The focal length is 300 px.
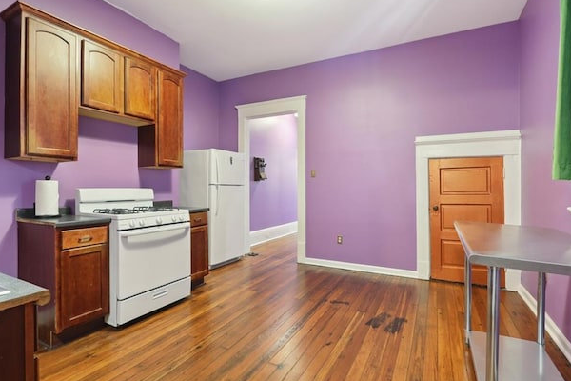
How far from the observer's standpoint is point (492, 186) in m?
3.24

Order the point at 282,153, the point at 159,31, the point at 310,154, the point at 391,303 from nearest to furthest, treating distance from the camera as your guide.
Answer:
the point at 391,303 < the point at 159,31 < the point at 310,154 < the point at 282,153

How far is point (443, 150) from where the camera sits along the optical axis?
3.43 m

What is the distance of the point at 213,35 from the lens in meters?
3.47

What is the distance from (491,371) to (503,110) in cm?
290

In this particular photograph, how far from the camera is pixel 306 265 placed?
13.8 ft

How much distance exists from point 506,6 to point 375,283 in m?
3.12

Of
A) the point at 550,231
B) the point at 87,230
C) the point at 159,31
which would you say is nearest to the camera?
the point at 550,231

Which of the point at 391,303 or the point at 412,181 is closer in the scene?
the point at 391,303

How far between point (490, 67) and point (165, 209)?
379 cm

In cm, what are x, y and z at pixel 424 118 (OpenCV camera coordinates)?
(167, -86, 356)

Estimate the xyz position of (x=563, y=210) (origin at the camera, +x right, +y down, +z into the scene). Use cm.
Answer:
(192, 14, 205)

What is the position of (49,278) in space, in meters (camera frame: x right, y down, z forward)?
(-1.64, 0.61, 2.05)

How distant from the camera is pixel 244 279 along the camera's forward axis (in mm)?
3556

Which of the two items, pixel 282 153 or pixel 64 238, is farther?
pixel 282 153

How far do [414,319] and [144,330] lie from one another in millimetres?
2187

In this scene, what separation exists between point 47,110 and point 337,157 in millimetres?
3113

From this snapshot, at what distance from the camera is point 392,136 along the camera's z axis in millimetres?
3725

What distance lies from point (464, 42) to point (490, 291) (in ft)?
10.3

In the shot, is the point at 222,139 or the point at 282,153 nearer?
the point at 222,139

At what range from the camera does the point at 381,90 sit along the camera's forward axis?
12.4 ft

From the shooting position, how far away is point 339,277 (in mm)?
3627

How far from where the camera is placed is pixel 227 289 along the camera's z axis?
10.6 ft
